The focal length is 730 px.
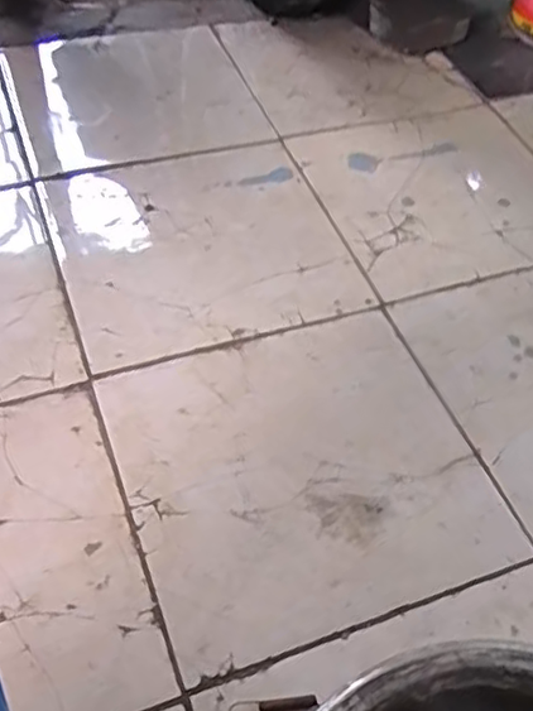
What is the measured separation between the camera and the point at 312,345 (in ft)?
3.168

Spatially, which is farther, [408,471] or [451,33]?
[451,33]

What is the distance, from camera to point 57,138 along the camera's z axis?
1.219 m

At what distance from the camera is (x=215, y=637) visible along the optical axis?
704 mm

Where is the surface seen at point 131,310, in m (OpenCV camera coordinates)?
(-0.176, -0.058, 0.986)

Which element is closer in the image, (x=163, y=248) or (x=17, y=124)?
(x=163, y=248)

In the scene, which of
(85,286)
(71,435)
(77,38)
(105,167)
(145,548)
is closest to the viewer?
(145,548)

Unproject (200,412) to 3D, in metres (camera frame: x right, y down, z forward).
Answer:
(-0.079, 0.069, 0.885)

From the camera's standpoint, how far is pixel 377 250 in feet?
3.557

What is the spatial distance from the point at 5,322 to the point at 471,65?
995 mm

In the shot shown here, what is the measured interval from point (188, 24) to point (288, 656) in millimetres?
1216

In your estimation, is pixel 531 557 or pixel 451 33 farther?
pixel 451 33

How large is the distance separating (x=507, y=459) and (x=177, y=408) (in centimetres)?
39.8

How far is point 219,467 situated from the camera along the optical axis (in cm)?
83.3

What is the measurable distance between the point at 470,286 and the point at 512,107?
47.2 cm

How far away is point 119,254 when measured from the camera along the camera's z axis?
105.6cm

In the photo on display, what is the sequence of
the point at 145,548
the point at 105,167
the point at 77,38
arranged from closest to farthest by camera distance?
1. the point at 145,548
2. the point at 105,167
3. the point at 77,38

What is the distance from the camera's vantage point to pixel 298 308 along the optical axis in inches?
39.45

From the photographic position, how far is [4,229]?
1134mm

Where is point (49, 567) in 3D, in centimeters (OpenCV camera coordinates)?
(-22.2, 21.9, 75.4)

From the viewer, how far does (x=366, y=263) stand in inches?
41.73

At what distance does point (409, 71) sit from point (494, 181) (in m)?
0.342

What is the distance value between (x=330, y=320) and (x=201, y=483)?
303 millimetres
